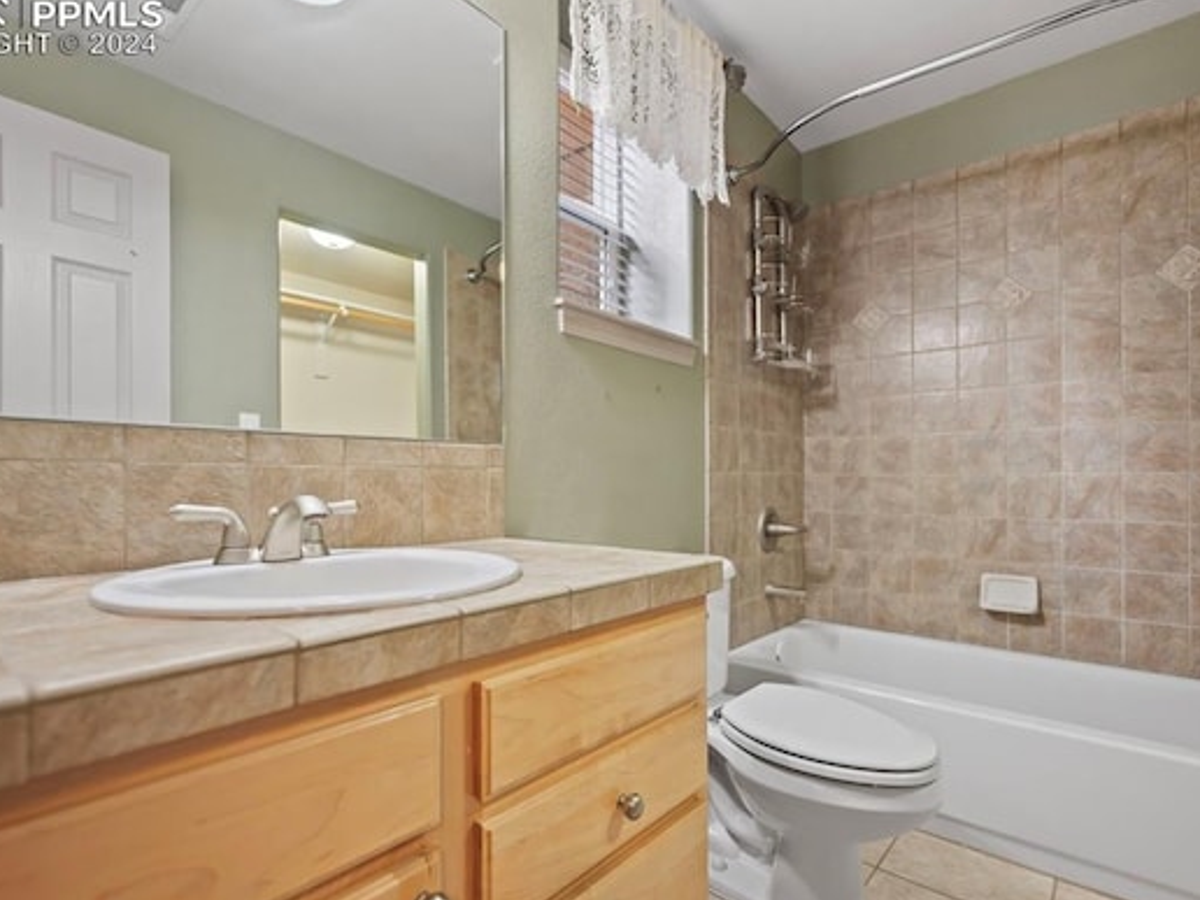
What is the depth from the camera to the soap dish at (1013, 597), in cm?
222.7
